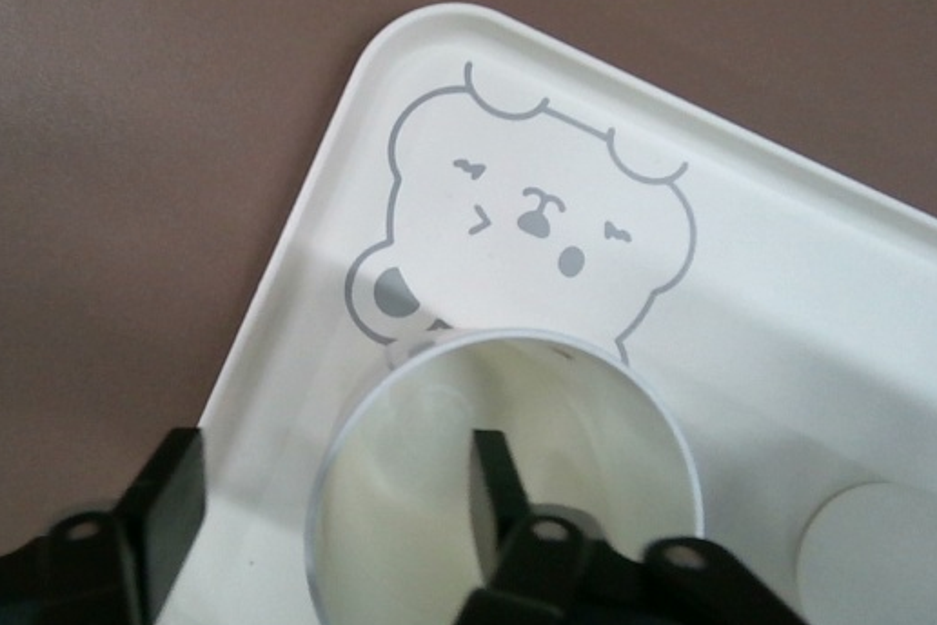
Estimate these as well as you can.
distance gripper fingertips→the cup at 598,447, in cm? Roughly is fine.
6 cm
